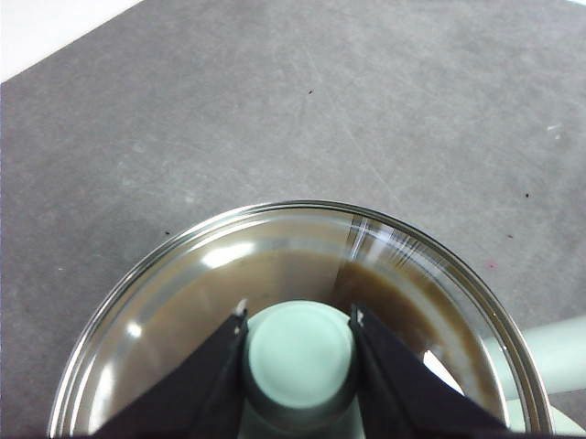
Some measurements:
Checking: how far is pixel <327, 278> from my camera right now?
Options: 49.5 cm | 18.5 cm | 30.2 cm
18.5 cm
How far from the camera would you say pixel <149, 293> is?
Options: 16.1 cm | 29.5 cm
16.1 cm
Does pixel <179, 49> fall at a range of less than 21 cm from the camera?
Options: No | Yes
No
Can you tell how far pixel <442, 125> is from the camera?
Options: 43.4 cm | 82.1 cm | 155.1 cm
43.4 cm
Is pixel <502, 219> in excess of 19 cm from the lens?
Options: Yes | No
Yes
